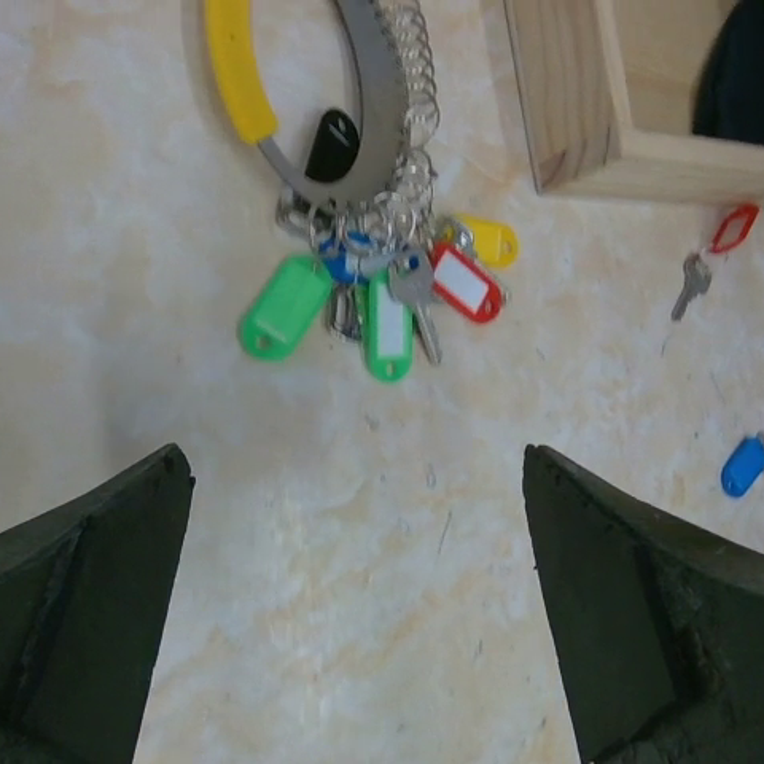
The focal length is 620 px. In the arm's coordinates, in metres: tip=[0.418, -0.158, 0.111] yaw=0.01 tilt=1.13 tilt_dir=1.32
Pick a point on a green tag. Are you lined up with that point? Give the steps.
Green tag: at (279, 317)
Going straight down, the gripper lands at: (240, 478)
Gap right in the image: about 0.011 m
Gap up in the image: about 0.061 m
Image right, in the arm's axes = (cos(yaw), sin(yaw)) = (cos(0.01), sin(0.01)) = (1.000, 0.010)
Image up, in the arm's axes = (-sin(yaw), cos(yaw)) = (-0.010, 1.000)
Move = gap right * image right + gap up * image up = 0.011 * (1.000, 0.010) + 0.061 * (-0.010, 1.000) = (0.010, 0.061) m
New position = tip + move = (0.418, -0.158) + (0.010, 0.061) = (0.428, -0.097) m
Length of the move = sqrt(0.010^2 + 0.061^2) = 0.062 m
Lined up (within 0.02 m)? 0.062 >= 0.02, so no
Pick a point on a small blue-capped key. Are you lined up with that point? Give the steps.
Small blue-capped key: at (753, 457)
Going straight down, the gripper lands at: (240, 478)
Gap right in the image: about 0.329 m
Gap up in the image: about 0.020 m
Image right, in the arm's axes = (cos(yaw), sin(yaw)) = (cos(0.01), sin(0.01)) = (1.000, 0.010)
Image up, in the arm's axes = (-sin(yaw), cos(yaw)) = (-0.010, 1.000)
Move = gap right * image right + gap up * image up = 0.329 * (1.000, 0.010) + 0.020 * (-0.010, 1.000) = (0.329, 0.023) m
New position = tip + move = (0.418, -0.158) + (0.329, 0.023) = (0.747, -0.135) m
Length of the move = sqrt(0.329^2 + 0.023^2) = 0.330 m
Lined up (within 0.02 m)? 0.330 >= 0.02, so no
